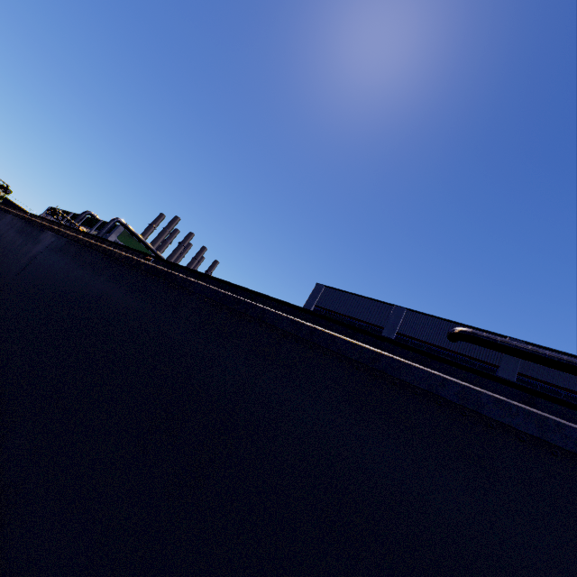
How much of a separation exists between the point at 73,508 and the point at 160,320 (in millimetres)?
1490

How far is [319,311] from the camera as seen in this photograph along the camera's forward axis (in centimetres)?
2773

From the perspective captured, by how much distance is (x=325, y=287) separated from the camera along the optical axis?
28906mm

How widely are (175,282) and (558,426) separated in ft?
10.1

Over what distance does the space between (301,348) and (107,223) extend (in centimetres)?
6072

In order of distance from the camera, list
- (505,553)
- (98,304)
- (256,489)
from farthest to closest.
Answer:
(98,304), (256,489), (505,553)

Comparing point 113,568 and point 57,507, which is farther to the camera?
point 57,507

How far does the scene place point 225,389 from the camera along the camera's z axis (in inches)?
83.4

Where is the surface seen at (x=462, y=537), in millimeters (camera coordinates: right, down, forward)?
(758, 1089, 1260)

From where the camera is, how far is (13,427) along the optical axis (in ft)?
9.04

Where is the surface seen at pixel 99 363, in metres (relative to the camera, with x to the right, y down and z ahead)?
(-1.83, 0.73, 2.80)

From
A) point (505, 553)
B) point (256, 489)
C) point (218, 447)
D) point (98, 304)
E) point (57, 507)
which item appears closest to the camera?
point (505, 553)

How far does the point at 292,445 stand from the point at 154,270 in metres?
2.51

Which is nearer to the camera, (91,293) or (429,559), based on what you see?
(429,559)

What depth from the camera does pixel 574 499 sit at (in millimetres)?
1201

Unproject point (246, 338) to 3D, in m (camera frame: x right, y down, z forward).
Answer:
(-0.33, 0.40, 2.30)

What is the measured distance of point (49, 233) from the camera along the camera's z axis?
541 cm

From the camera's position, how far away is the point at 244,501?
1.66 meters

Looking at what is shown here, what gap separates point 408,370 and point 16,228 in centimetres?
835

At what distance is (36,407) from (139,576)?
2.01 metres

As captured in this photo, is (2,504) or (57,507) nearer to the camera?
(57,507)

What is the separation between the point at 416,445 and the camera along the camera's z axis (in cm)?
150

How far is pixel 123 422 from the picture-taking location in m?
2.30
